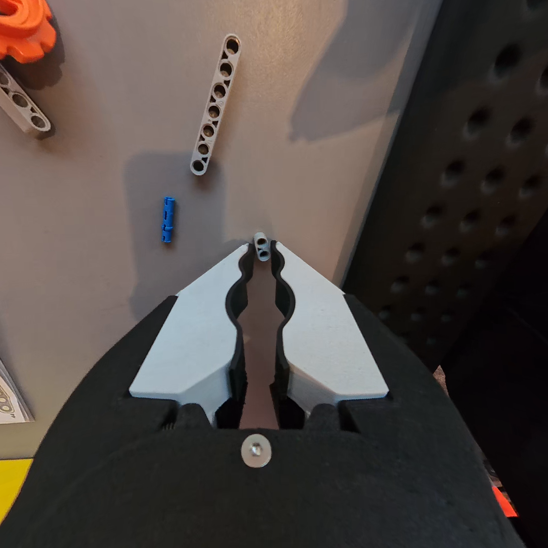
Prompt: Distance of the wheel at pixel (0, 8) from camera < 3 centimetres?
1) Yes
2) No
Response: 2

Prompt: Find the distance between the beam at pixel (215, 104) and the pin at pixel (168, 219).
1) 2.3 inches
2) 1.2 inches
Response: 1

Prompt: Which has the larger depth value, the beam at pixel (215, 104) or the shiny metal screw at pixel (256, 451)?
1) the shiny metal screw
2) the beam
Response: 2

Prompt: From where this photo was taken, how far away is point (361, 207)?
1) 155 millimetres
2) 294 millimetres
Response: 1

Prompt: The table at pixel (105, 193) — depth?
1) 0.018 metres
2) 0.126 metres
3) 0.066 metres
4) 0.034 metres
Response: 2

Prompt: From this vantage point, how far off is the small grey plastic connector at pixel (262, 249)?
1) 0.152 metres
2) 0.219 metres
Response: 1

